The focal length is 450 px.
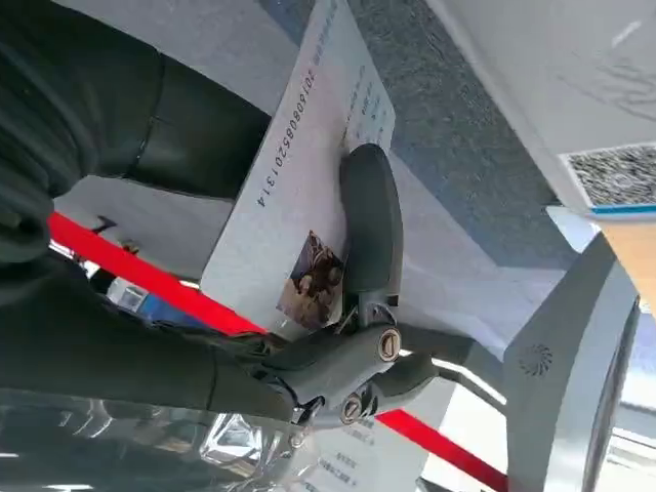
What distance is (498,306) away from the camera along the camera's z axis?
2.35 meters

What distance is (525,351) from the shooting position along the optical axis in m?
1.18

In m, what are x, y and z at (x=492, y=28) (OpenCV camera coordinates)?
(0.031, -0.041, 0.081)

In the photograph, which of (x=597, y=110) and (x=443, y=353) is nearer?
(x=597, y=110)

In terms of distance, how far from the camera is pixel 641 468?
8.929 feet

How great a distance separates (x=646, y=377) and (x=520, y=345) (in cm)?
165.3

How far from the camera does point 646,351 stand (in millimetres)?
1975

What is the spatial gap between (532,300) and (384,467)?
5.128ft

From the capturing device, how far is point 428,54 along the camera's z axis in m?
1.12

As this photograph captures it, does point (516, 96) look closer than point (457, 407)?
Yes

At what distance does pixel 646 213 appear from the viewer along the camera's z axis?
105 millimetres

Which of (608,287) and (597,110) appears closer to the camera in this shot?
(597,110)

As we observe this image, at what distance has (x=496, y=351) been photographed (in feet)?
10.05

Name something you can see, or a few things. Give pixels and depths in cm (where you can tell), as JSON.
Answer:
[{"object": "white card", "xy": [298, 191]}, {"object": "sensor", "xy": [642, 92], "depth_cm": 7.8}]

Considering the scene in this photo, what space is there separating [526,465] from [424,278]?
1509 mm

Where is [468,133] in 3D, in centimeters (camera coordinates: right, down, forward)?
(42.3, -33.6, 130.0)

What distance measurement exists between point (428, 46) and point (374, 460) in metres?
2.69

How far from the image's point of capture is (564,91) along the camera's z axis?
85mm
